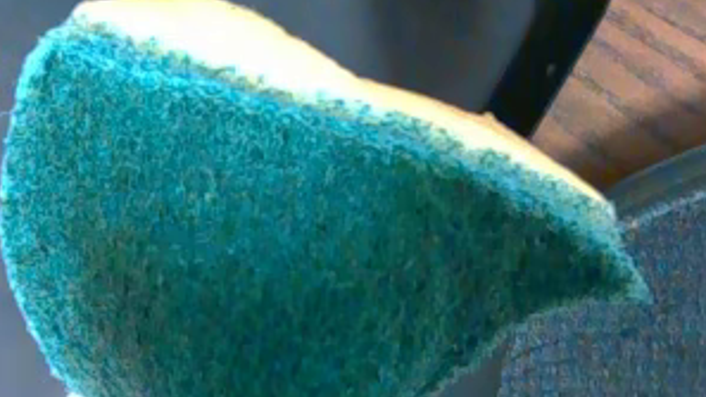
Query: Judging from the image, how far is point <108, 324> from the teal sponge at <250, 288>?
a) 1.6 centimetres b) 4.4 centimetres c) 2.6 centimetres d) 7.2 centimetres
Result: a) 1.6 centimetres
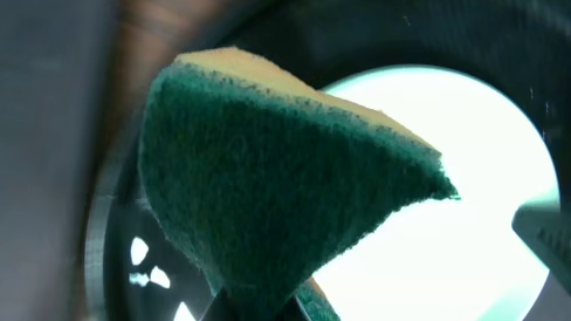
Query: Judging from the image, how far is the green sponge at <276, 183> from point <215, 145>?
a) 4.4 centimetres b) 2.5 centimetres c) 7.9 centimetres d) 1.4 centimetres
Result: d) 1.4 centimetres
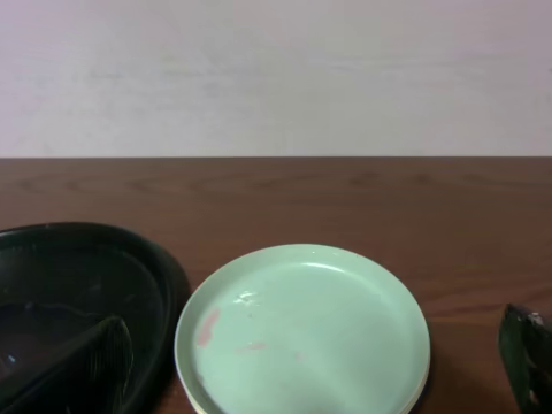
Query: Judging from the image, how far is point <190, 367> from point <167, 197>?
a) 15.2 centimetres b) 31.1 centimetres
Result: b) 31.1 centimetres
